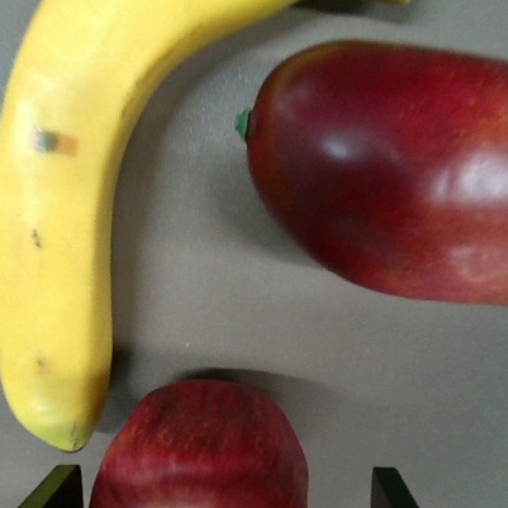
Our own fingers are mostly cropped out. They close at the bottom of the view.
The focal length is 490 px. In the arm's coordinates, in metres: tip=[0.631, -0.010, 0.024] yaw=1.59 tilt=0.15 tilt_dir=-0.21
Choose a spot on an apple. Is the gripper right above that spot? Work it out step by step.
Apple: at (195, 507)
Spot straight below the gripper: (226, 493)
Error right in the image ≈ -0.004 m
Error up in the image ≈ 0.019 m (as if seen from straight overhead; perspective puts the point's pixel below the landing spot)
Image right, in the arm's axes = (cos(yaw), sin(yaw)) = (cos(1.59), sin(1.59)) = (-0.019, 1.000)
Image up, in the arm's axes = (-sin(yaw), cos(yaw)) = (-1.000, -0.019)
Move = error right × image right + error up × image up = -0.004 × (-0.019, 1.000) + 0.019 × (-1.000, -0.019) = (-0.019, -0.004) m
Target = tip + move = (0.631, -0.010) + (-0.019, -0.004) = (0.612, -0.014) m
Distance to move = √((-0.019)² + (-0.004)²) = 0.019 m
Lined up (within 0.02 m)? 0.019 < 0.02, so yes
